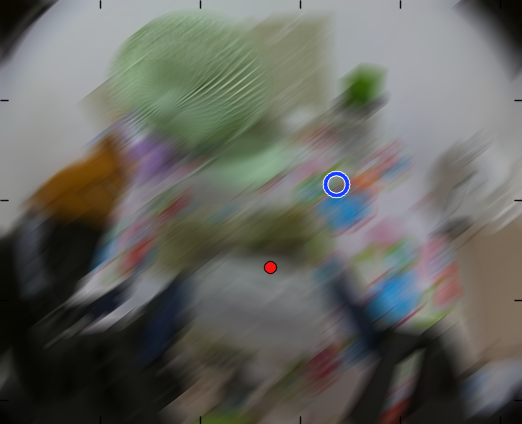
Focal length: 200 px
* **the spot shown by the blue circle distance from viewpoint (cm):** 34.6
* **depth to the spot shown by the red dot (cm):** 12.8
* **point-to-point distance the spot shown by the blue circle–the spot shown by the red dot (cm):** 27.5
